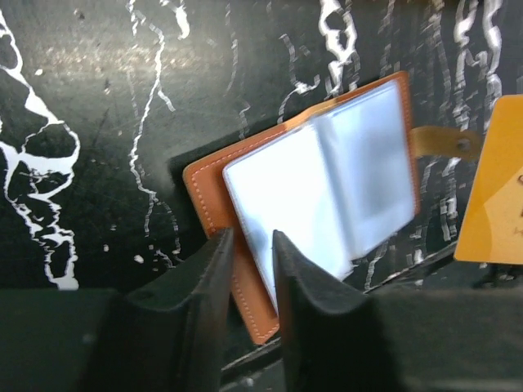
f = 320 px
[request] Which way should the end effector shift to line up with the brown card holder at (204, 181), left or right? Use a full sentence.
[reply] To bring the tool in line with the brown card holder at (204, 181), nudge it left.
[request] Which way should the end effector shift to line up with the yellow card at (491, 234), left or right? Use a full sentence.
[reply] To bring the tool in line with the yellow card at (491, 234), nudge it right.
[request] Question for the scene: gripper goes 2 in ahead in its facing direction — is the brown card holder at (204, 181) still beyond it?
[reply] nope
